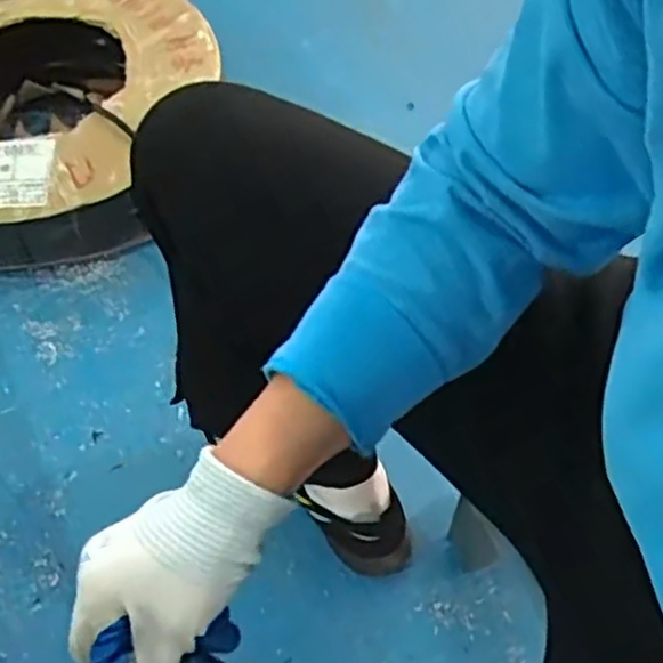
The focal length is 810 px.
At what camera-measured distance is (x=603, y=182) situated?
0.359m

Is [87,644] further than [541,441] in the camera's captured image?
No

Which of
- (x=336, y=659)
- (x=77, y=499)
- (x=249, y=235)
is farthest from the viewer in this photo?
(x=77, y=499)

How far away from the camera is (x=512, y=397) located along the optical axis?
1.701 ft

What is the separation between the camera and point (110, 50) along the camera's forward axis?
1171 millimetres

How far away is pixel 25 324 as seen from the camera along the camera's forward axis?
0.980m

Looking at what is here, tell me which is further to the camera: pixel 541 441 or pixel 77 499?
pixel 77 499

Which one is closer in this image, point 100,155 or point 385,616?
point 385,616

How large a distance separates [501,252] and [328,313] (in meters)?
0.090

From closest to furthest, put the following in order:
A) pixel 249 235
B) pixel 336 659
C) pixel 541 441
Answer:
pixel 541 441
pixel 249 235
pixel 336 659

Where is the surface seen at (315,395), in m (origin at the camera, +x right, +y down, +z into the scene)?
(-0.008, 0.032, 0.399)

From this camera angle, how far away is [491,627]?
0.778 metres

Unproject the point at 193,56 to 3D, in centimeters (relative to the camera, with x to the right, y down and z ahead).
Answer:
(-18.0, -35.3, 108.2)

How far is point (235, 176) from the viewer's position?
0.548 metres

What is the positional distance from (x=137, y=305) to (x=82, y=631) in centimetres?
64.7

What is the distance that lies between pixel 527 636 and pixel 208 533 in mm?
513

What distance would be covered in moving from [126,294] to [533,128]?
2.386 ft

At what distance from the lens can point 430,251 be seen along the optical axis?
403mm

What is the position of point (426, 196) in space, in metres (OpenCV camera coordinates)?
(0.046, -0.065, 0.409)

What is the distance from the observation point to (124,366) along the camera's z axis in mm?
949

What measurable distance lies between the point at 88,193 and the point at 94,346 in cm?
17.7

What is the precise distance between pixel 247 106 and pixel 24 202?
48.9 centimetres

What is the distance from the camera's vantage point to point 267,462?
0.389 m
